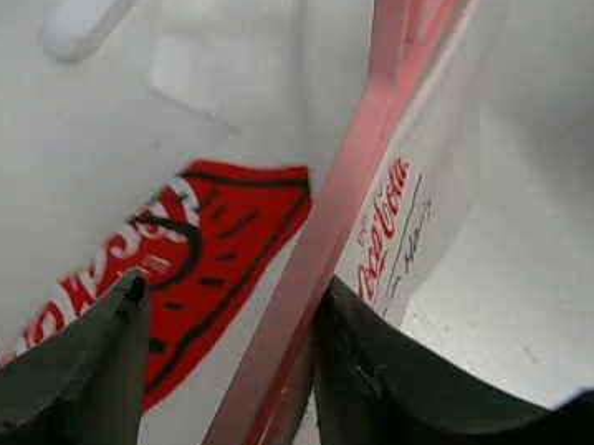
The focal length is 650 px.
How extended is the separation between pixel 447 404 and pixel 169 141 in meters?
0.35

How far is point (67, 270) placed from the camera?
0.40 meters

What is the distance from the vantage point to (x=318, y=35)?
16.05 inches

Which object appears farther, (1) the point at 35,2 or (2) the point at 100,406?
(1) the point at 35,2

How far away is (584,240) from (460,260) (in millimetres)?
70

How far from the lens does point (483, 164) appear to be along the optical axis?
15.55 inches

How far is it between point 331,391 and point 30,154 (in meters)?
0.36

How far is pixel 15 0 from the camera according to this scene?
1.416 ft

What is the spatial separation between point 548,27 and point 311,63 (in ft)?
0.48

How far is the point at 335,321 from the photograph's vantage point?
4.47 inches

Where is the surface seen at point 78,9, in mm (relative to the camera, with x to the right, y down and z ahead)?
(-144, -141, 410)

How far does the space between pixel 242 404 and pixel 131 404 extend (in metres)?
0.02

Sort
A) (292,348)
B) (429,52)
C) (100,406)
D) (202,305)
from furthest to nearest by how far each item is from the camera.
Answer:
1. (202,305)
2. (429,52)
3. (292,348)
4. (100,406)

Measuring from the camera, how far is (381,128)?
0.15 metres

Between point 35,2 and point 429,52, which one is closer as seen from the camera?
point 429,52

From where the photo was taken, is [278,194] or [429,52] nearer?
[429,52]

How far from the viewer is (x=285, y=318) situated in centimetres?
12.7

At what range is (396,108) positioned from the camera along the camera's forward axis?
0.500 ft

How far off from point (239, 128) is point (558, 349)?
0.22m

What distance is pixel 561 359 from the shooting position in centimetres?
37.6

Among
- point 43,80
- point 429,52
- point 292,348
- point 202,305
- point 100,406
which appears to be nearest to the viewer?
point 100,406

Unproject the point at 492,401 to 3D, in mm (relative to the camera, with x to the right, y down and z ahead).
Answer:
(22, 20, 78)

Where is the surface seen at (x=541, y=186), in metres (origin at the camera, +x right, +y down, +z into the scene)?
(0.141, -0.022, 0.391)
